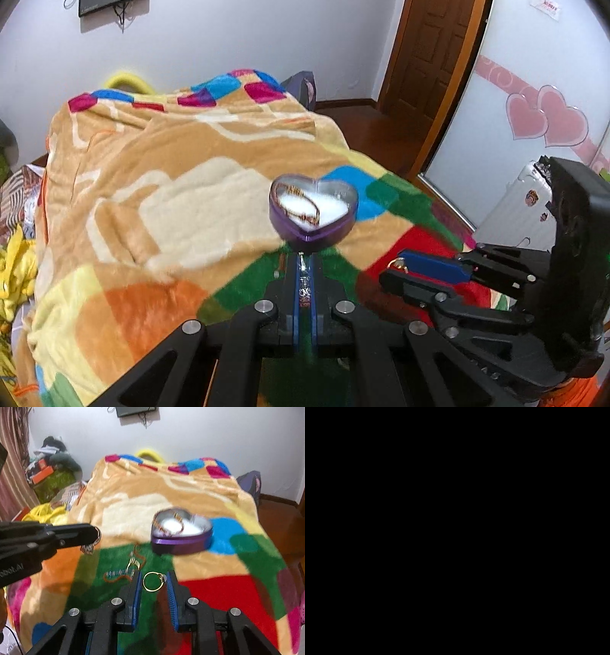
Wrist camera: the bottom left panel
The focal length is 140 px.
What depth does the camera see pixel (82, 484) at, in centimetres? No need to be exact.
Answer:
99cm from the camera.
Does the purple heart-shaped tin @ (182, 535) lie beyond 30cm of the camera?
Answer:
no
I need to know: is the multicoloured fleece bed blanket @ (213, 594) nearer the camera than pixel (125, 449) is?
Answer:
yes
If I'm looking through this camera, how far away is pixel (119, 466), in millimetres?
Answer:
Pixel (119, 466) sits about 650mm away.
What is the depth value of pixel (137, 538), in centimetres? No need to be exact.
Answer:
Maybe 24cm.
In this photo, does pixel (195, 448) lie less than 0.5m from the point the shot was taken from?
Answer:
no
